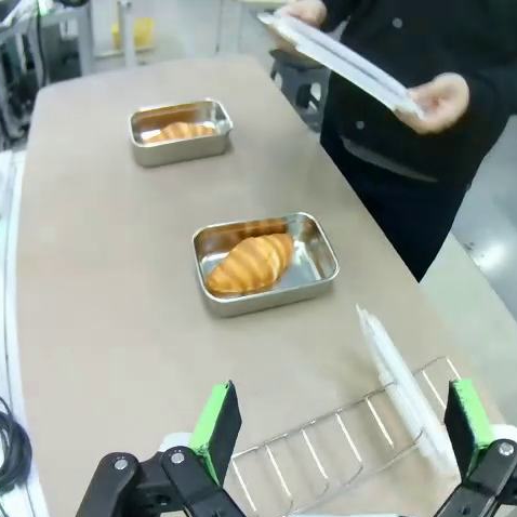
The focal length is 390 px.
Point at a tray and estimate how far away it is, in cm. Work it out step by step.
Location: (312, 240)
Endpoints: (198, 275), (331, 247)
Apparent size = √((331 − 198)² + (275 − 247)²) = 136 px
True size ≈ 19.4 cm
Distance from the camera = focal length × true size / apparent size = 390 × 19.4 / 136 = 55.6 cm
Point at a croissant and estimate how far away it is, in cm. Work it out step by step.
Location: (259, 260)
Endpoints: (210, 274), (291, 255)
Apparent size = √((291 − 210)² + (274 − 255)²) = 83 px
True size ≈ 12.1 cm
Distance from the camera = focal length × true size / apparent size = 390 × 12.1 / 83 = 56.9 cm
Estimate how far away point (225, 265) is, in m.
0.521
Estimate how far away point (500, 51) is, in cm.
47.0
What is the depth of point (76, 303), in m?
0.475
